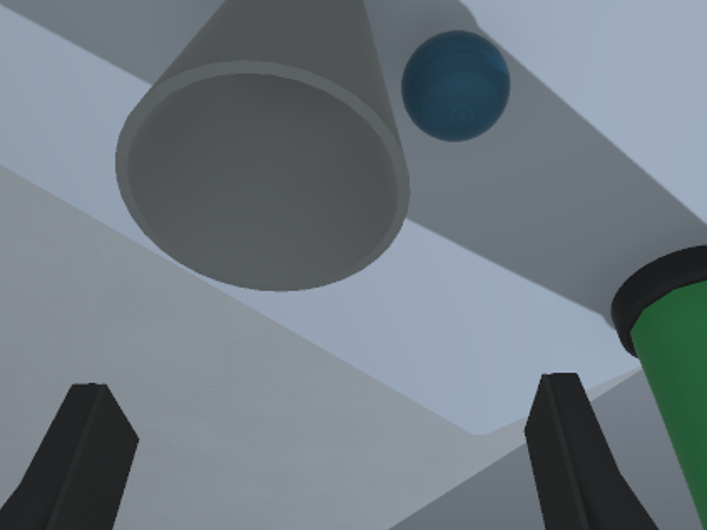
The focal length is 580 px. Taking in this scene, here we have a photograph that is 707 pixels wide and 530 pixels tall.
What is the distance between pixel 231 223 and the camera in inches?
7.28

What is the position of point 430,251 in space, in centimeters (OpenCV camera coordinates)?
(4.3, -0.8, 32.0)

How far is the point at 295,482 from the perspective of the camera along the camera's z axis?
533 mm

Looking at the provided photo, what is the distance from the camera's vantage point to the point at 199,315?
0.37 meters

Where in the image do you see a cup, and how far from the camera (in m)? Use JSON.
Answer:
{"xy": [271, 141], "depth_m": 0.214}

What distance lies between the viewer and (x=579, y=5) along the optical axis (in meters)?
0.22

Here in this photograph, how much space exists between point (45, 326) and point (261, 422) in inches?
6.67

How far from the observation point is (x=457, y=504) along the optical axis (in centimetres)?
225.6

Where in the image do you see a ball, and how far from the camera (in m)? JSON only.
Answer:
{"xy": [455, 86], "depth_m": 0.204}

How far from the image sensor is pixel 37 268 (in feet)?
1.11

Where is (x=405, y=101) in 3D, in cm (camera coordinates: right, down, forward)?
(2.0, -6.4, 22.1)

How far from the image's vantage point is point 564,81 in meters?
0.24

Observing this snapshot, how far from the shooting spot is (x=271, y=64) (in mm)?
124
